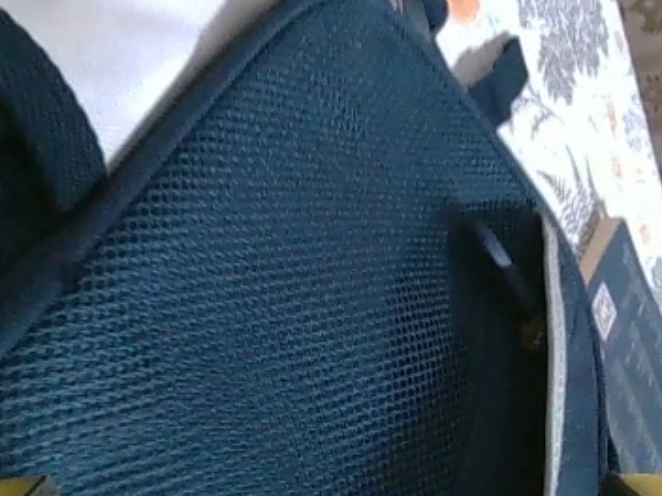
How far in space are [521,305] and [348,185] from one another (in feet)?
0.21

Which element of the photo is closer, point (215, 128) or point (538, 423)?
point (215, 128)

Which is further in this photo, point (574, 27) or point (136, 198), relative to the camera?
point (574, 27)

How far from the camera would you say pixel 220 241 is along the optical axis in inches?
5.07

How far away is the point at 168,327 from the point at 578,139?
14.87 inches

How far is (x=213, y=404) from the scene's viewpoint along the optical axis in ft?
0.40

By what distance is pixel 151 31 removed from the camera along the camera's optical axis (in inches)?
5.33

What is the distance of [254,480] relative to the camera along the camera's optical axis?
12.4 centimetres

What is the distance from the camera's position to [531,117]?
1.305 feet

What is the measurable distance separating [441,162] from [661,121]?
0.50 m

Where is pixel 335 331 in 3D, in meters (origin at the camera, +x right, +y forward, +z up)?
(0.001, 0.146, -0.017)

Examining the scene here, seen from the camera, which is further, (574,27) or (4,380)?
(574,27)

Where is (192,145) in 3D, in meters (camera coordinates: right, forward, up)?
(-0.024, 0.128, 0.018)

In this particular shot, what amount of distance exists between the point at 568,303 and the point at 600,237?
0.848ft

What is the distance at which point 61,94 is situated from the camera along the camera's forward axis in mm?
110

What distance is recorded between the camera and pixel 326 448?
0.14 meters

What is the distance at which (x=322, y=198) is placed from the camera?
0.15m
